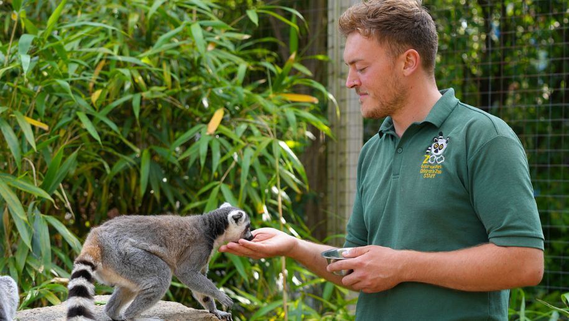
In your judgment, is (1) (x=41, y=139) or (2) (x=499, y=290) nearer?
(2) (x=499, y=290)

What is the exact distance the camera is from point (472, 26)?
4715 millimetres

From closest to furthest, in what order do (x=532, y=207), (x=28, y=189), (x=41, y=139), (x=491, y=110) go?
(x=532, y=207) → (x=28, y=189) → (x=41, y=139) → (x=491, y=110)

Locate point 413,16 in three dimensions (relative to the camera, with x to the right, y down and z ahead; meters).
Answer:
(0.37, -0.41, 1.79)

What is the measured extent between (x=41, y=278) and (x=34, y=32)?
4.27ft

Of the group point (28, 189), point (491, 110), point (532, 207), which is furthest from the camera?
point (491, 110)

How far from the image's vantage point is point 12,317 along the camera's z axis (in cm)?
233

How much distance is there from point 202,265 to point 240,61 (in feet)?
5.62

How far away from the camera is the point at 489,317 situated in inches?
64.1

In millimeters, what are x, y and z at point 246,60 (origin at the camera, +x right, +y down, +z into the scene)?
(-281, -738, 4613)

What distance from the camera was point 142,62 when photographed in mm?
3555

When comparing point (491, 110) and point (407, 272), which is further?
point (491, 110)

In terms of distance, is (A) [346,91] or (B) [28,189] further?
(A) [346,91]

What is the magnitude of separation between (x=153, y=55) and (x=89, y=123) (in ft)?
2.45

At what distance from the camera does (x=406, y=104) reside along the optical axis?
183 cm

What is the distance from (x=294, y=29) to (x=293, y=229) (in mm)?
1262

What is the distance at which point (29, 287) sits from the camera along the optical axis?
3139 millimetres

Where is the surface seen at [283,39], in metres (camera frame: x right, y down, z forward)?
(-0.01, -0.97, 5.02)

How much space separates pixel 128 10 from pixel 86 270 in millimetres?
2202

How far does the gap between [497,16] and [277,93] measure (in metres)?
1.84

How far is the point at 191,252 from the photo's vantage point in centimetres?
266

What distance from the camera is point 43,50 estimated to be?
129 inches

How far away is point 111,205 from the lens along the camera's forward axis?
3.96 metres
